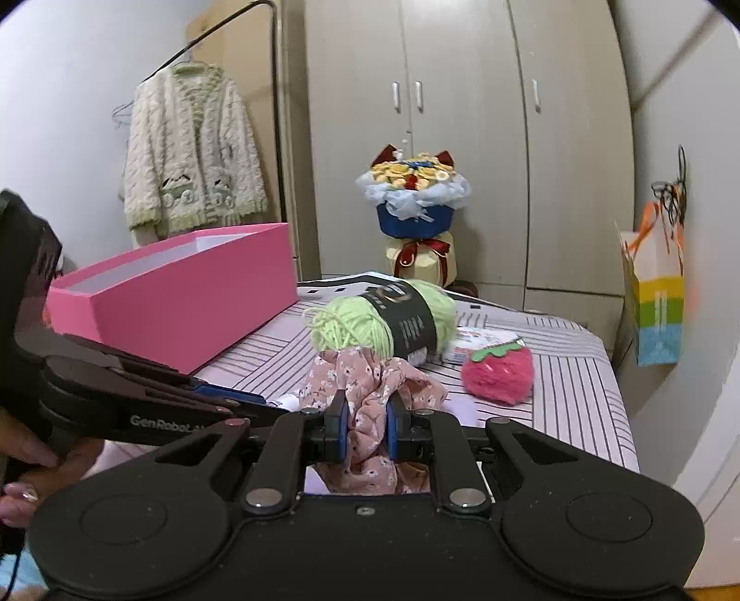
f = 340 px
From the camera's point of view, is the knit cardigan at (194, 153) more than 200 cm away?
no
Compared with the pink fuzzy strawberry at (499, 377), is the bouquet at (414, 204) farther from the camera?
yes
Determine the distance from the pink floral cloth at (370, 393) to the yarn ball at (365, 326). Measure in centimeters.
12.4 cm
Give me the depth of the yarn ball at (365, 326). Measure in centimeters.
25.6 cm
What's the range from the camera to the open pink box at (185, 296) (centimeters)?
29.2 cm
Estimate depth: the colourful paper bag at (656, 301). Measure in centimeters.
46.0 cm
